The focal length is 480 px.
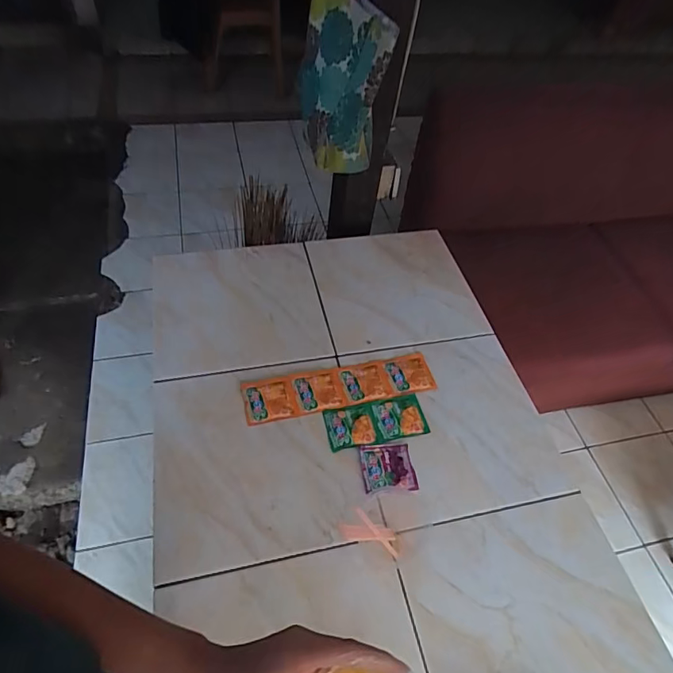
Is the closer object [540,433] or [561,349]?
[540,433]

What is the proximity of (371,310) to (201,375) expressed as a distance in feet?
1.045

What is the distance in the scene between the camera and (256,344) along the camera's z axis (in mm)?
798

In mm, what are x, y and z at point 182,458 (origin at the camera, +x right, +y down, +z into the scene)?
(-218, 173, 677)

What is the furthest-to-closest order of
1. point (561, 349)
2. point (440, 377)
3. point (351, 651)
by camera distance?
point (561, 349) → point (440, 377) → point (351, 651)

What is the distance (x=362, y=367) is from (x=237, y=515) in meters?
0.301

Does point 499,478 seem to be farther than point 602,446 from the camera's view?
No

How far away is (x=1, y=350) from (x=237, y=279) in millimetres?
1146

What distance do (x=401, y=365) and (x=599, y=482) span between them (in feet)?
3.219

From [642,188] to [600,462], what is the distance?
35.77 inches

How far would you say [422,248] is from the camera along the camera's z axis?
96.7cm

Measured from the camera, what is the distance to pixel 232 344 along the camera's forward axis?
79.9 cm

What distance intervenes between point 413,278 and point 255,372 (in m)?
0.362

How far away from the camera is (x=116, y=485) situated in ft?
4.203

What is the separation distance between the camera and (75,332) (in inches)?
62.74

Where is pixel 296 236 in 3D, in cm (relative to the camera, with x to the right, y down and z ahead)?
(-8.2, -20.6, 97.9)

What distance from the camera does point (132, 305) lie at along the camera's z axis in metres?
1.580

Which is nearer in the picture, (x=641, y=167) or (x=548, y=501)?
(x=548, y=501)

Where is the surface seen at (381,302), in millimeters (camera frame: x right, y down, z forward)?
(83, -62, 880)

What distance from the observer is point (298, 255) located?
3.019 feet

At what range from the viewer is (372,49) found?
710 millimetres

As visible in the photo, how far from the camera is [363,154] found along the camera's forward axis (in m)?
0.824

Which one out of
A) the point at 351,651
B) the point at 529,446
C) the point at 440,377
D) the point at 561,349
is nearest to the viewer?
the point at 351,651
